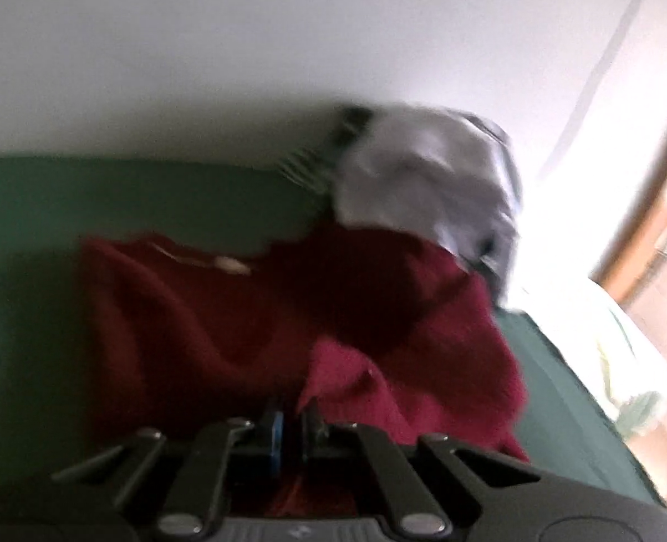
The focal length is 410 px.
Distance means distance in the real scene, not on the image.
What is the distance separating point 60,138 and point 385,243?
456 mm

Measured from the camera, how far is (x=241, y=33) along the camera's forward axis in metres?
0.47

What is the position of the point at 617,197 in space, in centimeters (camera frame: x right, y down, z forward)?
(89.7, -24.6, 104.5)

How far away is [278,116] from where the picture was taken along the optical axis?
0.57 metres

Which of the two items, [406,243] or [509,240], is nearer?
[406,243]

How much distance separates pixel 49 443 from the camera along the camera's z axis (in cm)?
17.8

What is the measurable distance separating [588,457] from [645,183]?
1185mm

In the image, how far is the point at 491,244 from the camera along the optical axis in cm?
45.6

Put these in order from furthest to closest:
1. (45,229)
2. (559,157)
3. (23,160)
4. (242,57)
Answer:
(559,157) > (242,57) > (23,160) > (45,229)

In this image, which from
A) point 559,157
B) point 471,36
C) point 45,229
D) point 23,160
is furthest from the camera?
point 559,157

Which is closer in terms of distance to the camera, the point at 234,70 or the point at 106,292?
the point at 106,292

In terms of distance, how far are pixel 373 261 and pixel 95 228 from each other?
273 millimetres

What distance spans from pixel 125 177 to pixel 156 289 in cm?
27.7

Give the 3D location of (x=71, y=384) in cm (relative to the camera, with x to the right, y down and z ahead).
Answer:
(-16.9, 7.1, 21.7)

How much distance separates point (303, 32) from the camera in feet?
1.64

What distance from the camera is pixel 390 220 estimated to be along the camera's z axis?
415 mm

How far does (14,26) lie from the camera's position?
0.32 meters

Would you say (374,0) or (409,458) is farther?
(374,0)

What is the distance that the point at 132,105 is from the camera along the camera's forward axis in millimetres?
472

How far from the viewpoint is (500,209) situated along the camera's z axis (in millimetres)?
410

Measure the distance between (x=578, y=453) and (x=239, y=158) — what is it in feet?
1.92

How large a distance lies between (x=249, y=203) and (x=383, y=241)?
20.3cm

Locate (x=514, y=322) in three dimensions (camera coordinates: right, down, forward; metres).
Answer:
(0.233, 0.062, 0.483)
